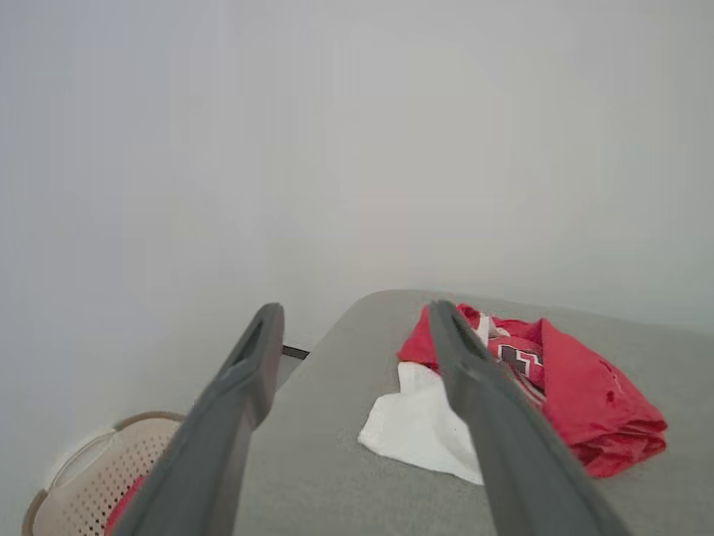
1. For this image, determine the depth of the garment located at x=569, y=388. Reply in plain English.
The distance between the lens and the garment located at x=569, y=388 is 283 mm.
2. Distance of the basket located at x=101, y=477 from the lens? Reply in plain English.
The photo places the basket located at x=101, y=477 at a depth of 560 mm.
3. Range to pixel x=514, y=135? Reply in plain English.
The camera sees pixel x=514, y=135 at a depth of 538 mm.
4. Which is more close to camera, pixel x=547, y=61 or pixel x=570, y=260? Reply in plain English.
When pixel x=547, y=61 and pixel x=570, y=260 are compared by distance to the camera, the closer is pixel x=547, y=61.
